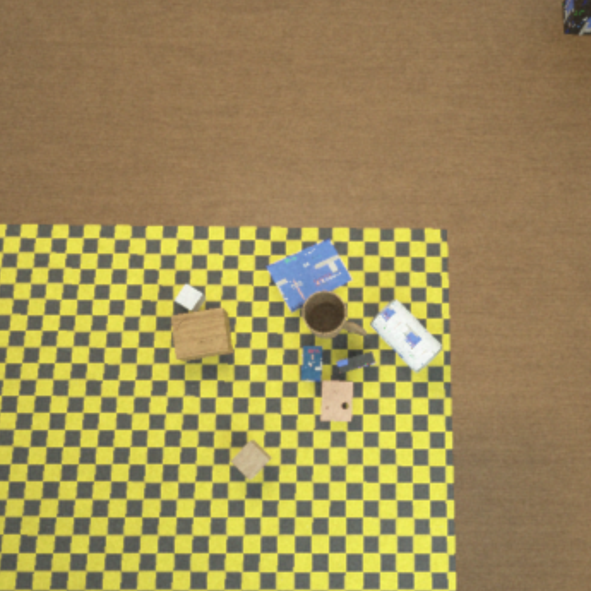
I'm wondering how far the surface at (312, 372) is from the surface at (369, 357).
103 millimeters
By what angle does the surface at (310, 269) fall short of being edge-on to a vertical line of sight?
75 deg
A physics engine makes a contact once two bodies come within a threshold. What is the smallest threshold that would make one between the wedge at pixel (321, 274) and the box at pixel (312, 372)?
67 millimeters
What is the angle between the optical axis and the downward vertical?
12 deg
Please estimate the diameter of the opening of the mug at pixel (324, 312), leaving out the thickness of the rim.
70 millimeters
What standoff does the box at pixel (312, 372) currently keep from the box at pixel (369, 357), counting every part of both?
26 millimeters
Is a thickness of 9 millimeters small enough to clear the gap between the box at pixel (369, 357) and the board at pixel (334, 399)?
yep
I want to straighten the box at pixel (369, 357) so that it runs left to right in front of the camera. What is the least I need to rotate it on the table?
16 deg
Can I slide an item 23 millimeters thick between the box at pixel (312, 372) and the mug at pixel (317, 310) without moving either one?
nope
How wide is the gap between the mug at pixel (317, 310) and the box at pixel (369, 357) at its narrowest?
30 millimeters
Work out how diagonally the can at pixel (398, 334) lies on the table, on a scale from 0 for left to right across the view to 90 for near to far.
48 deg
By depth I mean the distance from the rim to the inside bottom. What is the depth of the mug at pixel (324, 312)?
83 millimeters
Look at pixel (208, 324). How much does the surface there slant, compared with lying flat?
1 deg
